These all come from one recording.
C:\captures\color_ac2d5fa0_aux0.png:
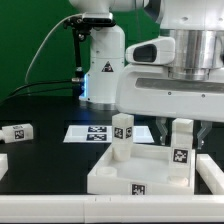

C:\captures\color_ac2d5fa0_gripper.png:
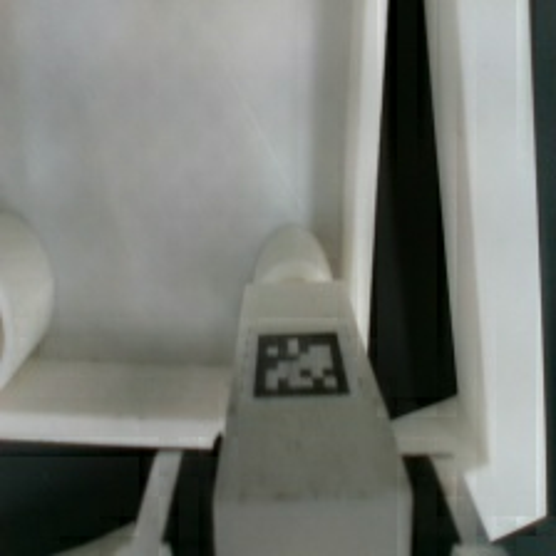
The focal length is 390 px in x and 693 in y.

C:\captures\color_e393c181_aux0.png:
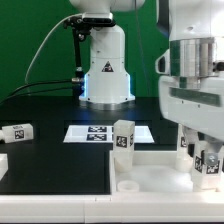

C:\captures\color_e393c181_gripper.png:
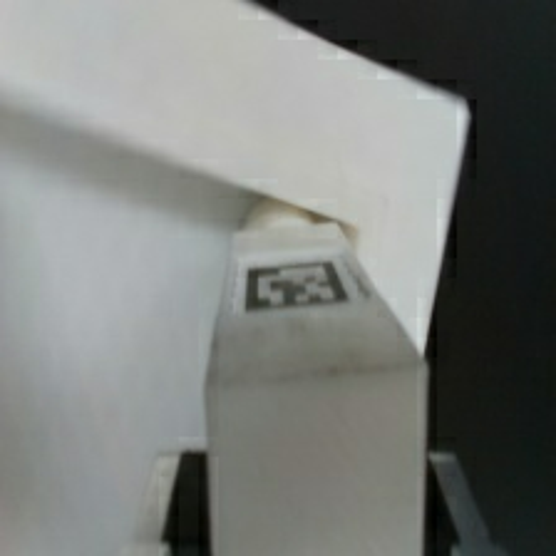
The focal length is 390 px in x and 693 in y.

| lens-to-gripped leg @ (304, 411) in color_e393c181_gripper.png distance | 6 cm |
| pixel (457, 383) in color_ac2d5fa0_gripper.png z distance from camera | 17 cm |
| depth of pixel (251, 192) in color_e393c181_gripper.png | 14 cm |
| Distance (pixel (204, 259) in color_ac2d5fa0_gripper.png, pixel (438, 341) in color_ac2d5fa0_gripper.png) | 10 cm |
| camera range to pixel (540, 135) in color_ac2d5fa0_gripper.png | 15 cm |
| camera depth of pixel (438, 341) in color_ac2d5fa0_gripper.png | 17 cm |
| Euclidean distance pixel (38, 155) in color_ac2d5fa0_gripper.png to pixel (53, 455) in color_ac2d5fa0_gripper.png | 8 cm |
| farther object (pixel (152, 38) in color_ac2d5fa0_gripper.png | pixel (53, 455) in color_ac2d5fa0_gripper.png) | pixel (53, 455) in color_ac2d5fa0_gripper.png |
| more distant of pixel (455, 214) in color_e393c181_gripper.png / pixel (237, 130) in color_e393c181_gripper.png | pixel (455, 214) in color_e393c181_gripper.png |
